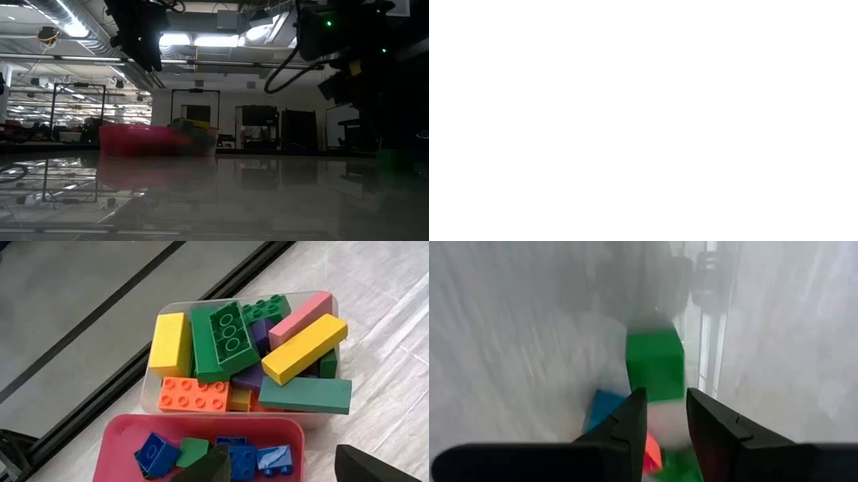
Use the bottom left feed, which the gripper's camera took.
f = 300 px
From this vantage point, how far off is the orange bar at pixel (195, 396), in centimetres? 27.4
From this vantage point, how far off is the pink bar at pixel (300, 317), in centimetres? 26.0
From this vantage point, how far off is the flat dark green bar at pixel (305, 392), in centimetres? 23.9
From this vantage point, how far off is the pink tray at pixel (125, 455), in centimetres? 29.7
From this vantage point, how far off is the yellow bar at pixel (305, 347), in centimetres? 24.5
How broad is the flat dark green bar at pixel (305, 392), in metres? 0.029
